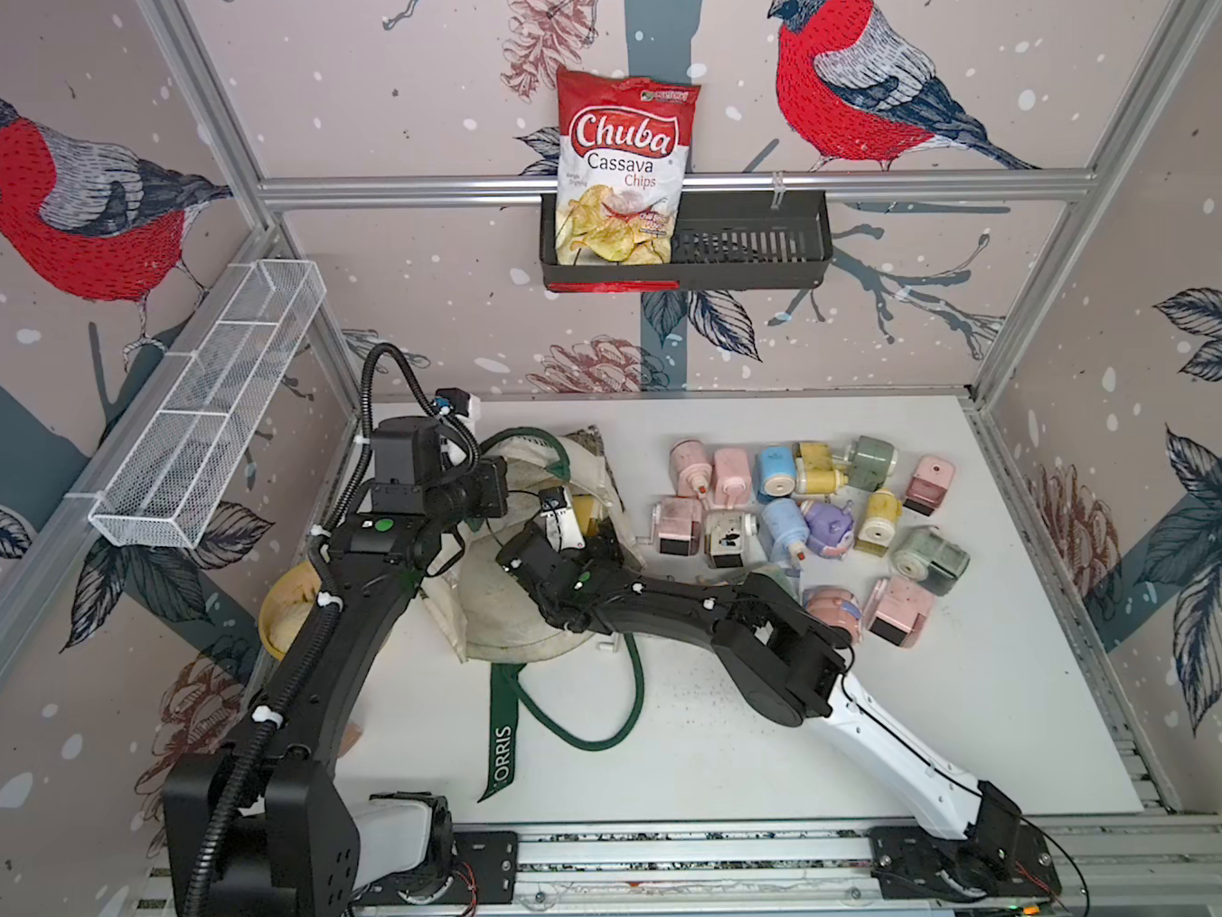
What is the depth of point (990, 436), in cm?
122.7
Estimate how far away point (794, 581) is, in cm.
96.4
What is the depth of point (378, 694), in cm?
88.3
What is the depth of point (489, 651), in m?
0.881
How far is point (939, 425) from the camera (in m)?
1.194
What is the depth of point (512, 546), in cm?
82.8
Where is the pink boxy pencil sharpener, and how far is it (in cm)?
(901, 610), 89.8 cm
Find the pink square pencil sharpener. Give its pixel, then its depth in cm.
(928, 482), 103.2 cm
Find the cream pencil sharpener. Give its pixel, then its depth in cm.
(731, 535), 97.7 cm
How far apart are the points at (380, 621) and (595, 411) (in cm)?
77.8
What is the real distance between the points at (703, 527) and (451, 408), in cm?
44.7
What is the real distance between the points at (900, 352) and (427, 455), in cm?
92.5
